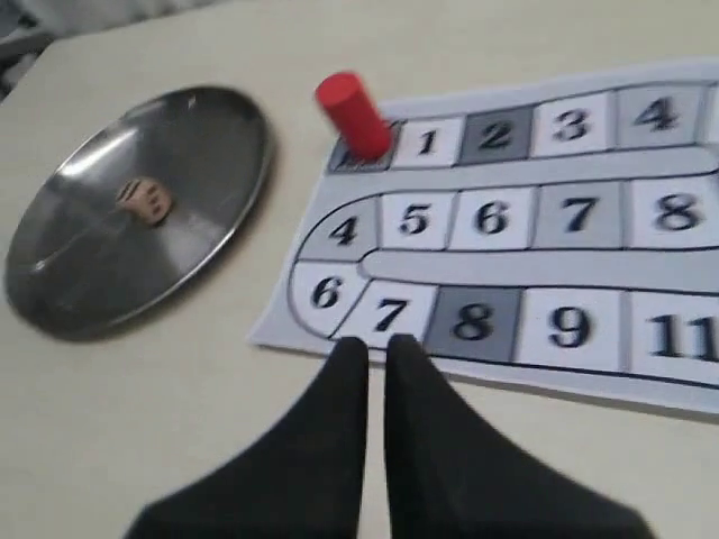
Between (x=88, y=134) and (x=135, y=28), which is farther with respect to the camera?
(x=135, y=28)

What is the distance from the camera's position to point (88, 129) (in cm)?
59.9

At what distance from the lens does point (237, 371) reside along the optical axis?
32.8cm

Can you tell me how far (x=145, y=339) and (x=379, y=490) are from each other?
200 mm

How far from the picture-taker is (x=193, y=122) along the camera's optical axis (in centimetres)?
50.8

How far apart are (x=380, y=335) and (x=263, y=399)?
0.075 metres

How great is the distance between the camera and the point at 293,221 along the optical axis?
1.269 ft

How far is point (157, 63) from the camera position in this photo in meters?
0.632

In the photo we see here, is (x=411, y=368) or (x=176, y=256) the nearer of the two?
(x=411, y=368)

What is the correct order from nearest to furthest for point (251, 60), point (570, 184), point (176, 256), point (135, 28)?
point (570, 184), point (176, 256), point (251, 60), point (135, 28)

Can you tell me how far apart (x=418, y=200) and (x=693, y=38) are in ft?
0.650

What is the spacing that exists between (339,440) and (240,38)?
0.586 metres

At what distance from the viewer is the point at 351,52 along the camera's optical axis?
49.3 cm

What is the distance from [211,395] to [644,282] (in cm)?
24.0

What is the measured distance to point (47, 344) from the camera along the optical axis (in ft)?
1.353

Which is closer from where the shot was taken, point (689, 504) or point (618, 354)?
point (689, 504)

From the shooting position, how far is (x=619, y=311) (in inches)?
10.23

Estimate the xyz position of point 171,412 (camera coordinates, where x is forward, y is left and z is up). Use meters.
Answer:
(0.330, 0.110, -0.097)

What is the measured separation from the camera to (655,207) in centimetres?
28.6

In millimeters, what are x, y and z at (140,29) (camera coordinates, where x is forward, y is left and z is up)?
(712, 276, 278)

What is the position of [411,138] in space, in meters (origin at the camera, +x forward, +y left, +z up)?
(0.391, -0.038, 0.077)

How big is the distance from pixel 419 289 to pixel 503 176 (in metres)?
0.089

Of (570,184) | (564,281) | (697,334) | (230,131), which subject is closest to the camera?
(697,334)
